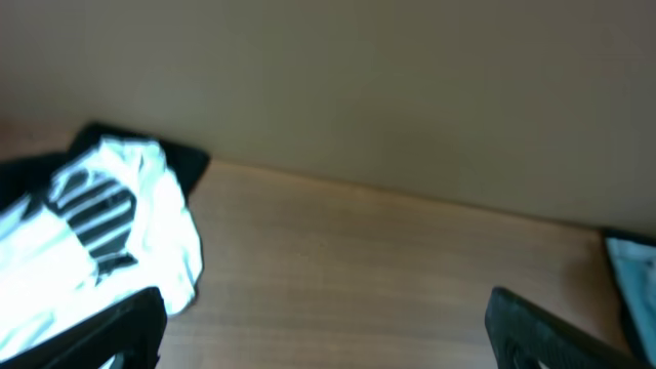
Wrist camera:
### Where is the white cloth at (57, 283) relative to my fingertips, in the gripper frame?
320 mm left, 204 mm down, 226 mm forward

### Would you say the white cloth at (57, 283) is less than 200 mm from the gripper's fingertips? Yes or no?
no

